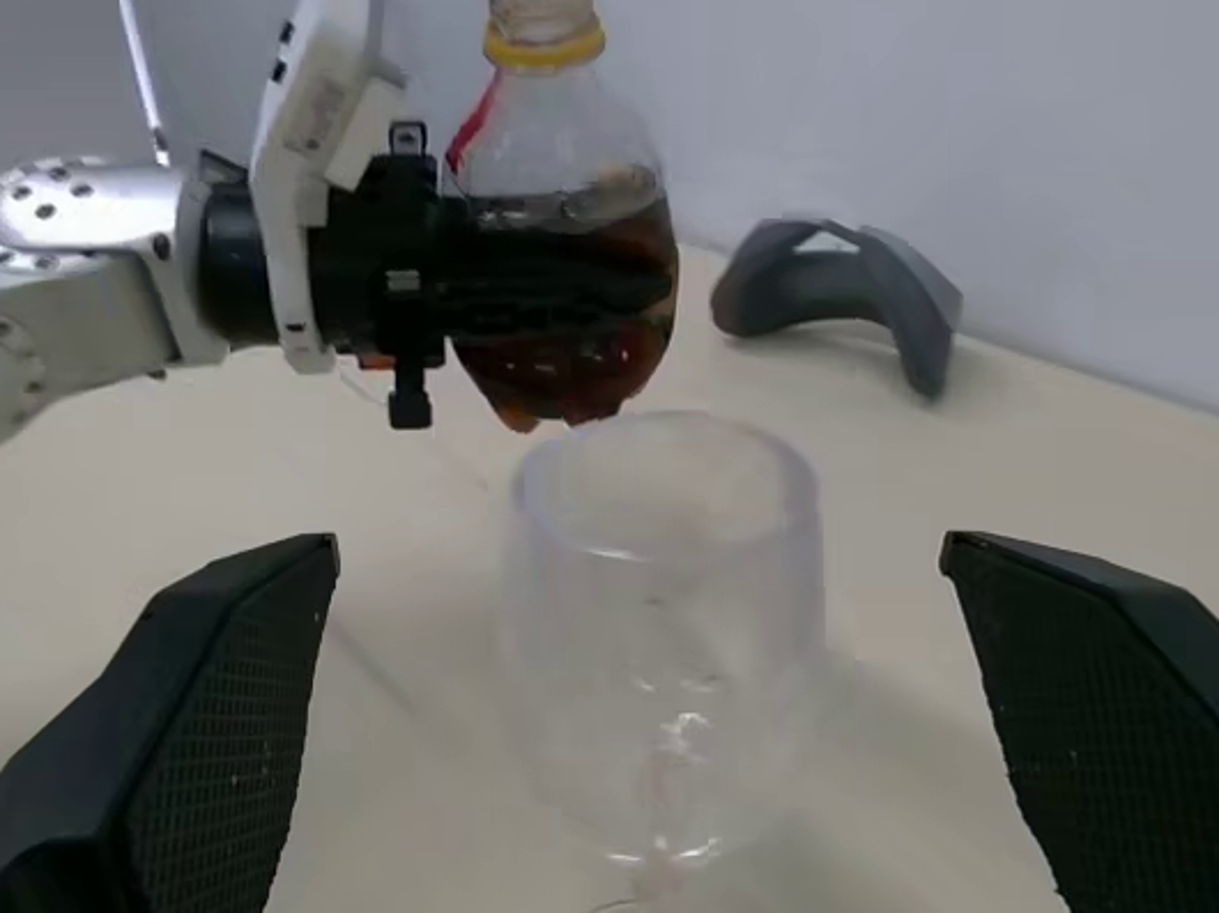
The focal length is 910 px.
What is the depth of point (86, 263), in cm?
25.3
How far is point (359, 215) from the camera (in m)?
0.25
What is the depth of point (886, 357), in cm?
59.5
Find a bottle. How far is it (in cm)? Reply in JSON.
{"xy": [548, 155], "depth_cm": 24.9}
